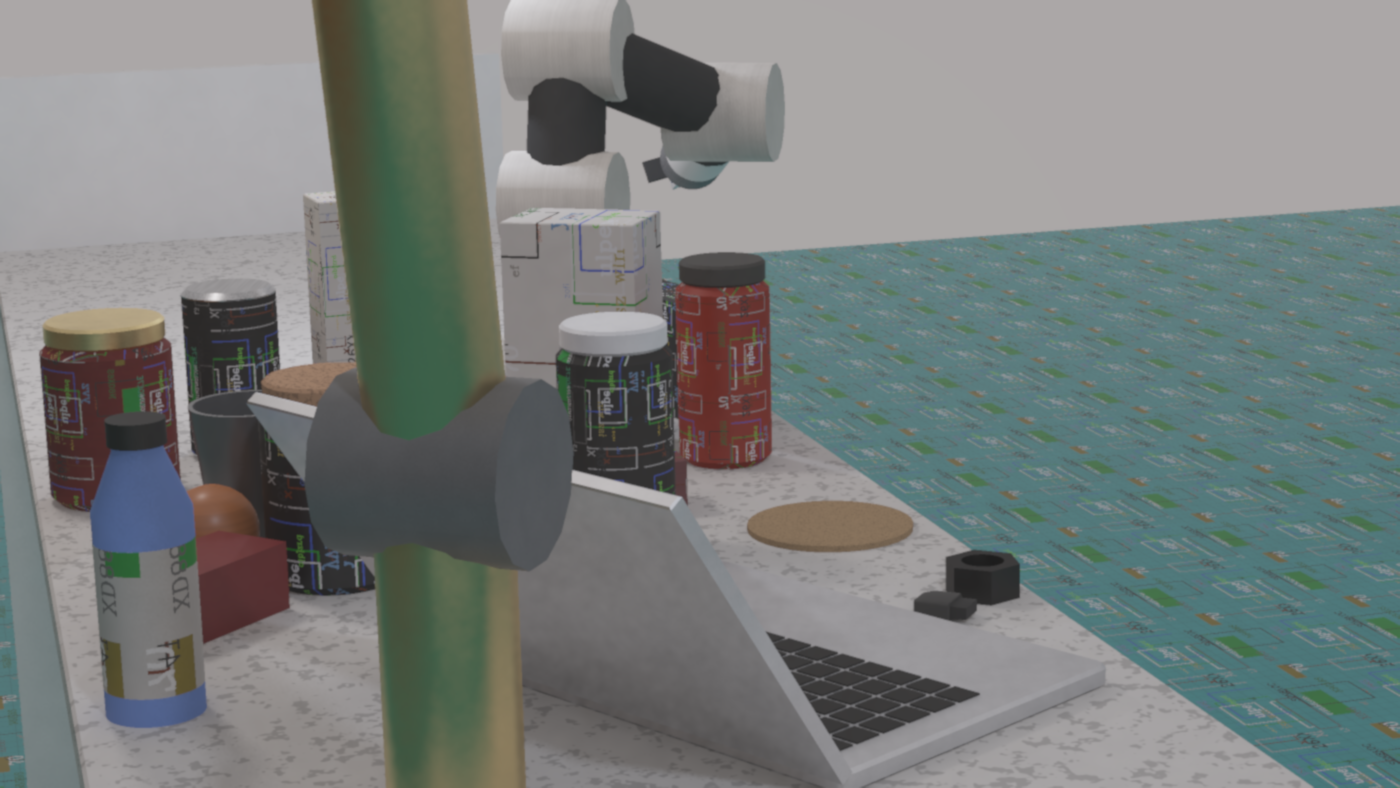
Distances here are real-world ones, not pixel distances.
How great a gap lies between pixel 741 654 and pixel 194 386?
770 mm

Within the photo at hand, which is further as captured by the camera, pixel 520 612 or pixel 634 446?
pixel 634 446

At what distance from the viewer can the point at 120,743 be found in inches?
50.04

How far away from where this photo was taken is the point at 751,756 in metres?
1.22

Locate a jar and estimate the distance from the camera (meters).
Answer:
(724,360), 1.740 meters

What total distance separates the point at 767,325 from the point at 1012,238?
15.818 feet

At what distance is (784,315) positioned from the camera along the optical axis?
5.61 metres

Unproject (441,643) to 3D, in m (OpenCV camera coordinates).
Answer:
(-0.102, 0.098, 1.011)

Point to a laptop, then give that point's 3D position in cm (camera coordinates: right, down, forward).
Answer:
(712, 665), at (0.6, 12.4, 116.8)

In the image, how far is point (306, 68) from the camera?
9.038 ft

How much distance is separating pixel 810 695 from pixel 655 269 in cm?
59.5

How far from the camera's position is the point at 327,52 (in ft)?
3.11

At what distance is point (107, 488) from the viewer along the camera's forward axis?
4.182 ft

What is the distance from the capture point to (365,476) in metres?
0.99

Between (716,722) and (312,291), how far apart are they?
2.253ft

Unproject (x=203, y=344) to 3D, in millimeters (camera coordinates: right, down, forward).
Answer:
(-346, -34, 1787)

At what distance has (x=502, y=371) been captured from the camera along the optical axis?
3.302 ft

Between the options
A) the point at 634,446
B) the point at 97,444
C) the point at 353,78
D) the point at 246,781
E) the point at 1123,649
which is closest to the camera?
the point at 353,78

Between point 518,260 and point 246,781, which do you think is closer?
point 246,781
